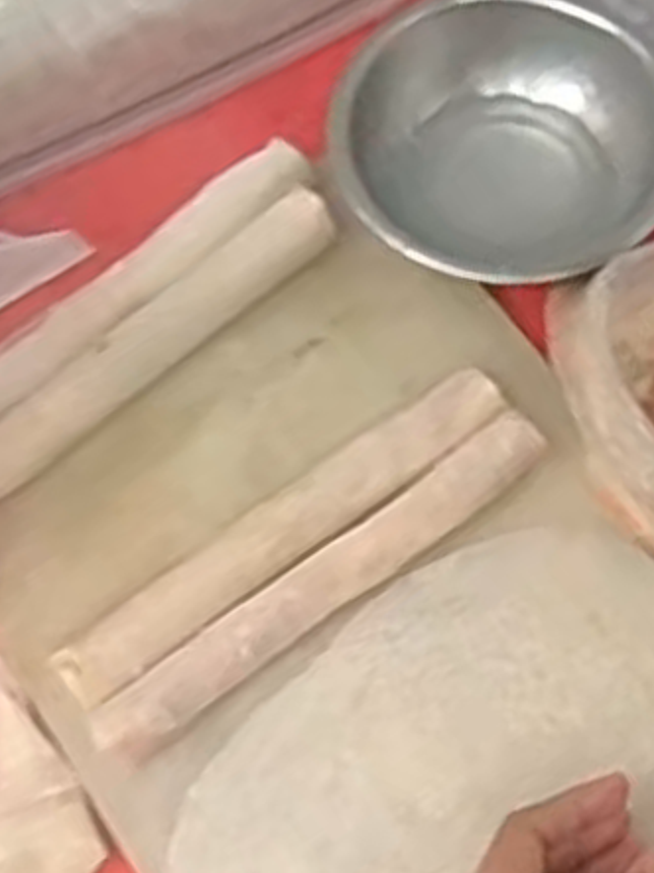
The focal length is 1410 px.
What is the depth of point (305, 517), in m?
0.569
